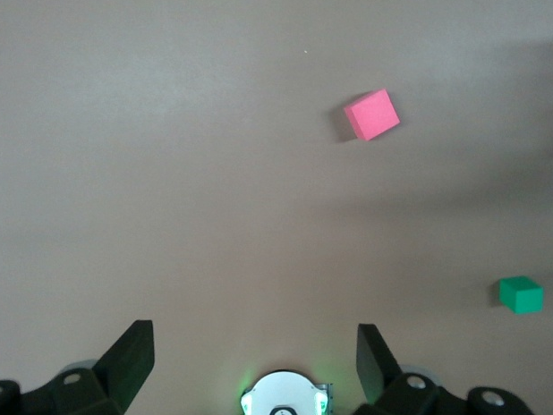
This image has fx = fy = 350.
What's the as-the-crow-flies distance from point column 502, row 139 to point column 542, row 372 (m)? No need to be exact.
0.53

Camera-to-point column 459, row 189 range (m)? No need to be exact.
0.63

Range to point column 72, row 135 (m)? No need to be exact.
0.61

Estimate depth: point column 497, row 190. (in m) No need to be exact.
0.63

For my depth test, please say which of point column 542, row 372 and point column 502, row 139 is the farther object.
point column 542, row 372

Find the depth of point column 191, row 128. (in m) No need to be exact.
0.61

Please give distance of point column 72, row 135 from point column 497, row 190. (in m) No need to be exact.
0.77

